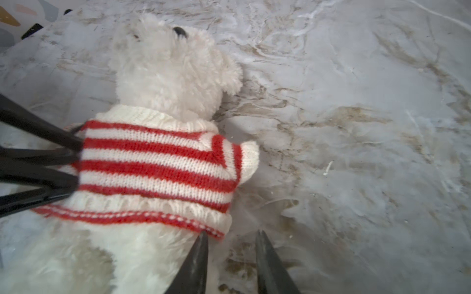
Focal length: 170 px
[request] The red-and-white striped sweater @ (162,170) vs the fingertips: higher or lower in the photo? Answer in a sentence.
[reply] In the photo, the red-and-white striped sweater @ (162,170) appears higher than the fingertips.
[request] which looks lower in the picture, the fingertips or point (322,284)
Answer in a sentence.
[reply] Point (322,284) is lower in the picture.
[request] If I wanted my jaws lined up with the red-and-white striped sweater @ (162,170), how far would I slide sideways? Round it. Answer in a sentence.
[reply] For the fingers to line up with the red-and-white striped sweater, the hand should shift 4 cm left.
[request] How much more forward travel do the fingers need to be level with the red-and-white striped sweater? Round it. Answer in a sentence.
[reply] The gripper's remaining advance to be level with the red-and-white striped sweater is 3 cm.
